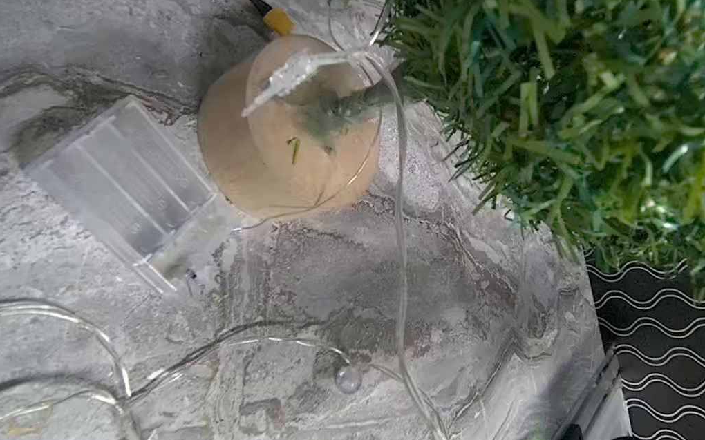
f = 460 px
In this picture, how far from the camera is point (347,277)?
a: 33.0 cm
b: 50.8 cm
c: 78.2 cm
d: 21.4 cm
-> a
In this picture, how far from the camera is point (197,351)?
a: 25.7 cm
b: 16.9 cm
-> a
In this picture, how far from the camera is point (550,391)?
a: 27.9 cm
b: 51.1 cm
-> b
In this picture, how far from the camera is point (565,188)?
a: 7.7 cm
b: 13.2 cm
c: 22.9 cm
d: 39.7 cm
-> b
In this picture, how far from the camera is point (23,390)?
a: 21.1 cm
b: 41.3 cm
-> a
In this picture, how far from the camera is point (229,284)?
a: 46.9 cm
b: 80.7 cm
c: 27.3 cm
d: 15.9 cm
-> c
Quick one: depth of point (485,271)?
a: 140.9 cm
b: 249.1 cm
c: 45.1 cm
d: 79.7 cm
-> c
